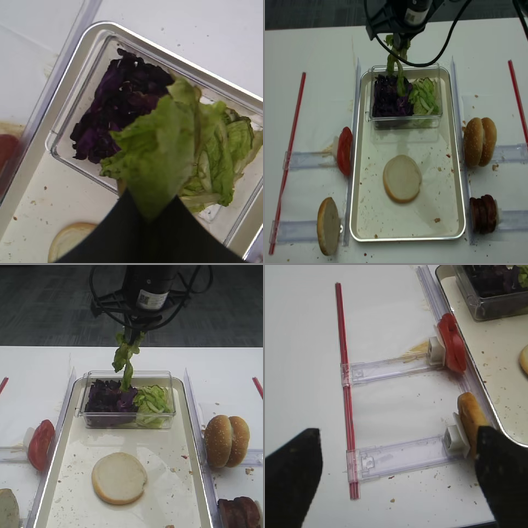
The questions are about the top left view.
How far into the scene is the held leaf at x=160, y=150, counting from the camera? Measure in cm.
9.1 cm
What's the depth to the cabbage at x=116, y=105? Measure in cm.
27.9 cm
Estimate the real-world distance between the held leaf at x=160, y=150 and point x=209, y=197. Measure in cm.
20.5 cm
What's the z-distance of point x=43, y=140 from the camera? Measure in cm.
31.7 cm
How much distance separates the camera from point x=209, y=197? Measure in cm.
27.3 cm
